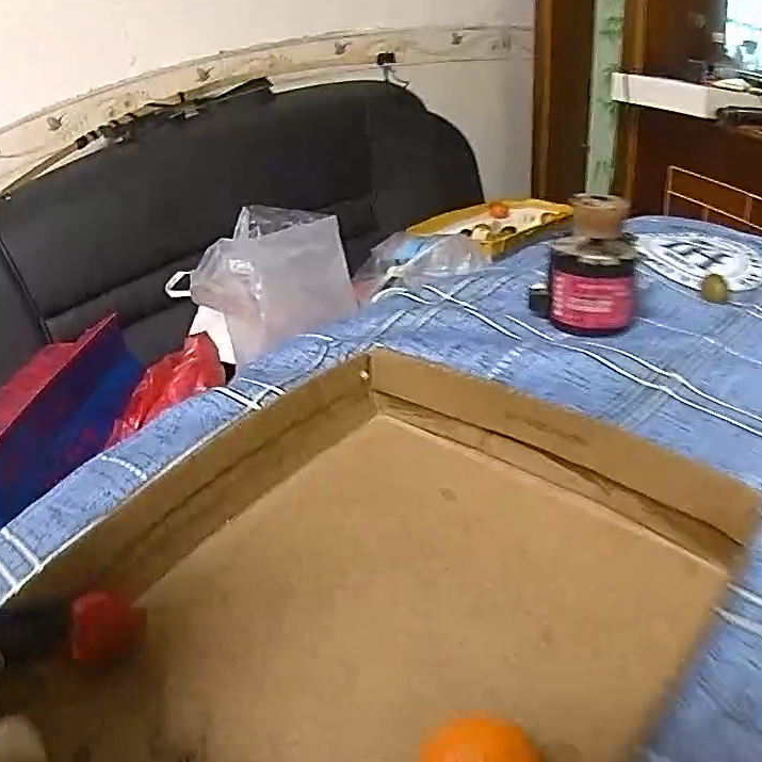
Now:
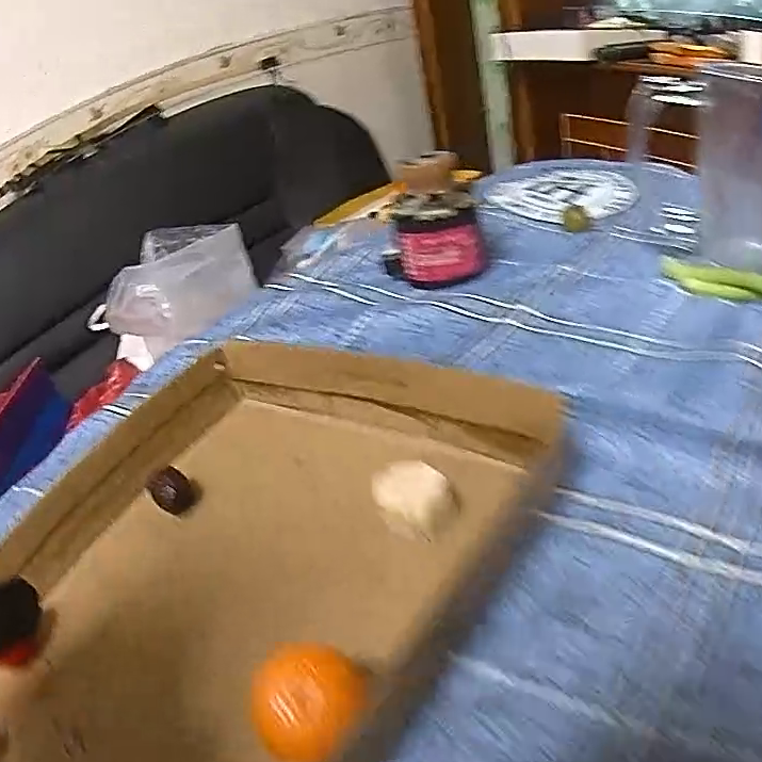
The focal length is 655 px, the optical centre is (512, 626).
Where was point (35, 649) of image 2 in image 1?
[127, 653]
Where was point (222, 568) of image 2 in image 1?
[370, 605]
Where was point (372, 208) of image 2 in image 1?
[466, 225]
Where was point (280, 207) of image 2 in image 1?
[372, 206]
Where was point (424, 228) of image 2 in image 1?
[582, 271]
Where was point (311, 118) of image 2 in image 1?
[417, 122]
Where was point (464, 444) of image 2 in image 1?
[638, 519]
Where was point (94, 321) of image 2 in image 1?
[171, 286]
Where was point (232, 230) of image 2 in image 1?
[330, 222]
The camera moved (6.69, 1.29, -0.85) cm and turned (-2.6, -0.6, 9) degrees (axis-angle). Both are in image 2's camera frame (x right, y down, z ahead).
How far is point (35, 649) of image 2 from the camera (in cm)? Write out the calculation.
Same point in image 1: (127, 653)
Lens distortion: too large to triangulate
Depth ≈ 23.5 cm
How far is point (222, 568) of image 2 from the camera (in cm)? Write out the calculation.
Same point in image 1: (370, 605)
Lens distortion: too large to triangulate
Depth ≈ 24.9 cm
